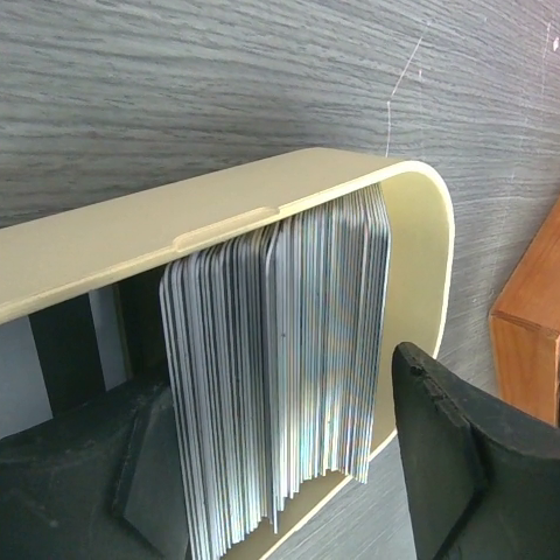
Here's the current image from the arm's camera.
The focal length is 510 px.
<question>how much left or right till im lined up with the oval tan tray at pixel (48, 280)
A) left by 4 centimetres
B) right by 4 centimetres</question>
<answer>A) left by 4 centimetres</answer>
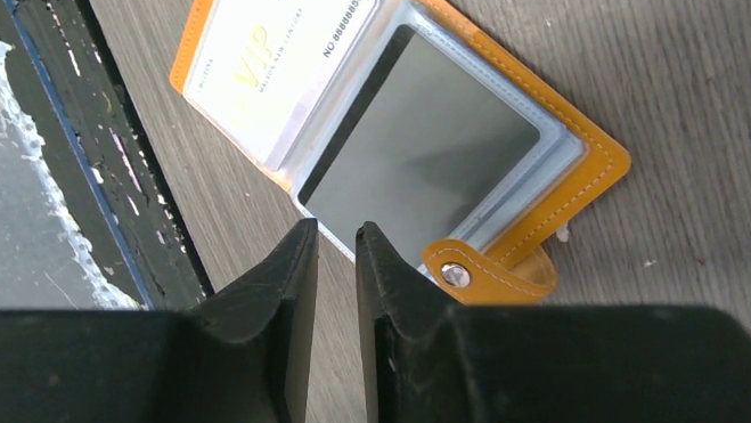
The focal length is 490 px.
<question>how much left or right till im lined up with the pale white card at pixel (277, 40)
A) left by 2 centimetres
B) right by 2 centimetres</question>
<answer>A) left by 2 centimetres</answer>
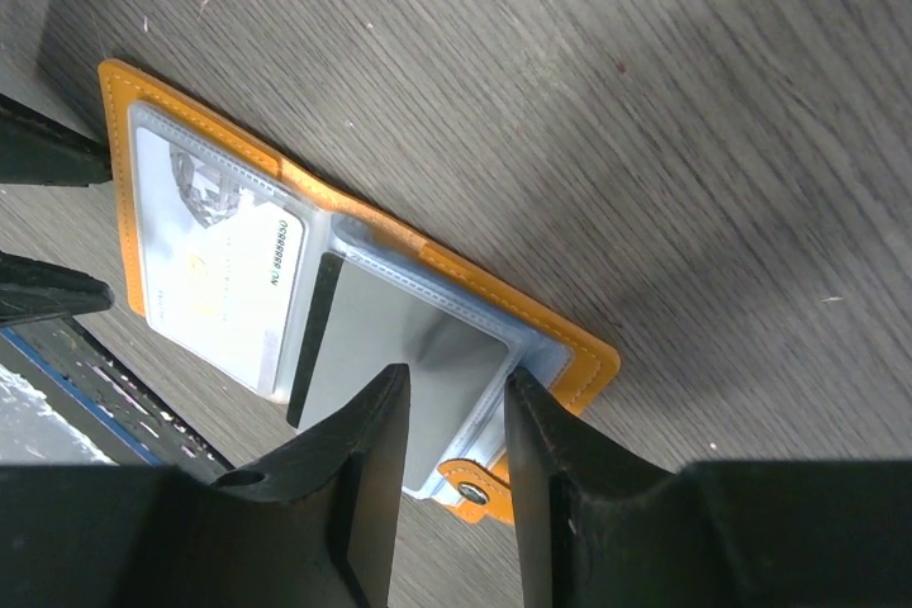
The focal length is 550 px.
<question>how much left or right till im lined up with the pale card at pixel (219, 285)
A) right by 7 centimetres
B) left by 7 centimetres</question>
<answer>B) left by 7 centimetres</answer>
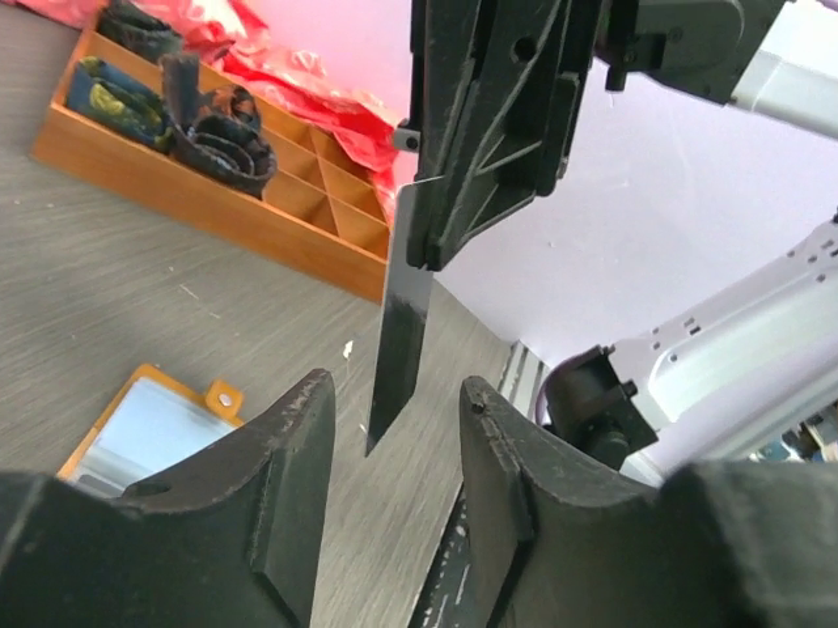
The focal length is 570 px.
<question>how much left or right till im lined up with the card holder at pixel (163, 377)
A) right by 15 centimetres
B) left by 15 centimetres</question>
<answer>B) left by 15 centimetres</answer>
